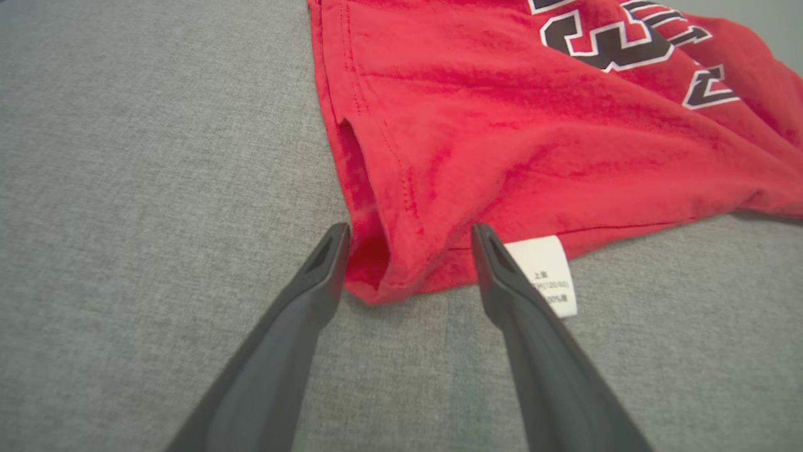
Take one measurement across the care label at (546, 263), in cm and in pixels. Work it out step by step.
Actual size ~ 3.0 cm
Endpoints: (528, 239), (577, 305)
Apparent size = sqrt((577 - 528)**2 + (305 - 239)**2) = 82 px
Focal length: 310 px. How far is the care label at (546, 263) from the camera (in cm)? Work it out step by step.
Distance from the camera = focal length * actual size / apparent size = 310 * 3.0 / 82 = 11.3 cm
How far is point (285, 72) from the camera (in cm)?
16.5
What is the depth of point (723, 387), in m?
0.112
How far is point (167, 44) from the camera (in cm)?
16.7
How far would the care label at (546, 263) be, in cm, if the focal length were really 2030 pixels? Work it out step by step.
Distance from the camera = focal length * actual size / apparent size = 2030 * 3.0 / 82 = 74.3 cm
